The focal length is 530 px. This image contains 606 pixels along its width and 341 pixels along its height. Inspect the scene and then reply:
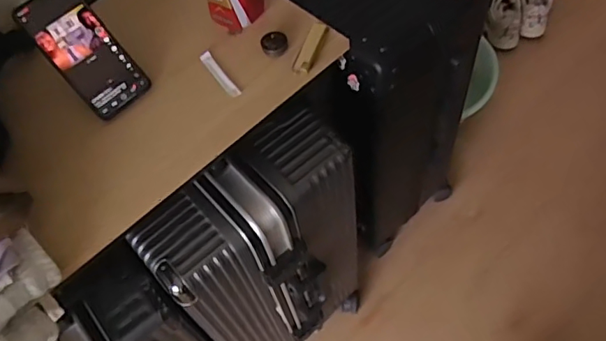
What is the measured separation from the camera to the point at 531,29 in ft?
4.782

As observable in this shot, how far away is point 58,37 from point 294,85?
11.27 inches

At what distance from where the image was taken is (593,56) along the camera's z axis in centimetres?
146.4

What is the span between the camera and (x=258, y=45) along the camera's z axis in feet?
2.235

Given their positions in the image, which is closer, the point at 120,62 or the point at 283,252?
the point at 120,62

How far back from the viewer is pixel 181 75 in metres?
0.682

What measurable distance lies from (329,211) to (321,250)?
102 mm

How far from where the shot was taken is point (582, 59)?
1466 mm

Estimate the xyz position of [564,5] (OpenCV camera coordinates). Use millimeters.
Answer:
(731, -461, 1505)

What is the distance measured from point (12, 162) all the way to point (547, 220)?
1.142 m

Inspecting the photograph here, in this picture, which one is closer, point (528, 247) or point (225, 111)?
point (225, 111)

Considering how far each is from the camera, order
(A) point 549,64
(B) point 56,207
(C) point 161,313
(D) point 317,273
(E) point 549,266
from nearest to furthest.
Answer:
(B) point 56,207, (C) point 161,313, (D) point 317,273, (E) point 549,266, (A) point 549,64

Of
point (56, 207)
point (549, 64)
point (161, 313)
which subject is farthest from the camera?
point (549, 64)

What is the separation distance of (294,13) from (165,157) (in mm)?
253

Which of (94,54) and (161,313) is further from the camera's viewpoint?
(161,313)

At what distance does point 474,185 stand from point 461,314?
31.3 cm

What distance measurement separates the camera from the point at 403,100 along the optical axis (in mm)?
828

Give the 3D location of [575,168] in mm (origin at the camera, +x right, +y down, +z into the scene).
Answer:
(648, -5, 1275)

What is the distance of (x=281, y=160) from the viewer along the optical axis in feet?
2.317

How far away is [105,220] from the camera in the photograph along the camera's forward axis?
1.969 ft

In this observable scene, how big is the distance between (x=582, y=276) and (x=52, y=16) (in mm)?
1218

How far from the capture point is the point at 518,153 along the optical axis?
4.333 ft

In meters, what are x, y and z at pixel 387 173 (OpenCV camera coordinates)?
(0.152, 0.005, 0.969)
